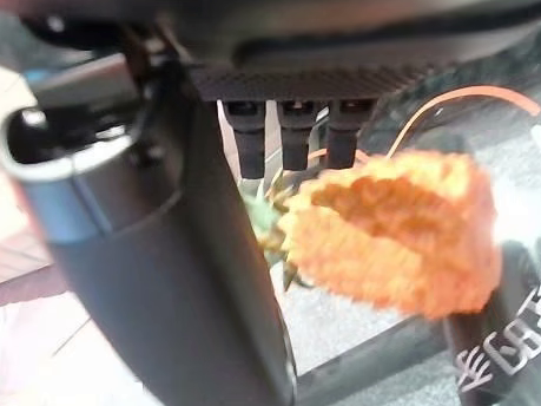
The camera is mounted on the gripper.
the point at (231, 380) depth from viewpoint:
0.080m.
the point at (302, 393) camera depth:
0.277m.
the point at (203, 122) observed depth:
0.064m.
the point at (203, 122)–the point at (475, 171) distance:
0.148m.
